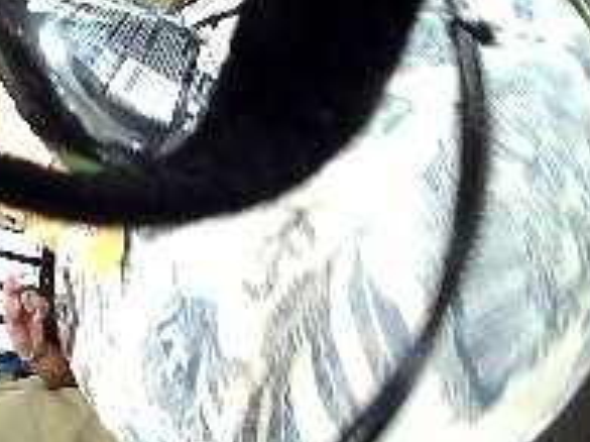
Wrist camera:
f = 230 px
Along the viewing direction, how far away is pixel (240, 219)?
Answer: Roughly 9.6 centimeters.
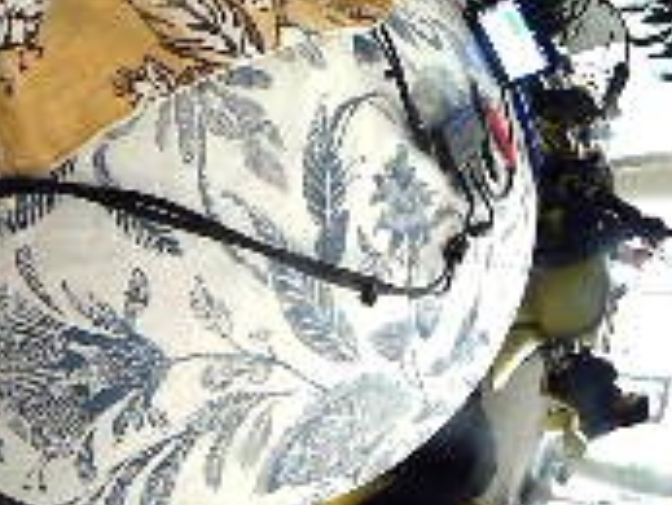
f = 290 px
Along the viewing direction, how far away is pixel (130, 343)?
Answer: Roughly 10.2 centimeters.
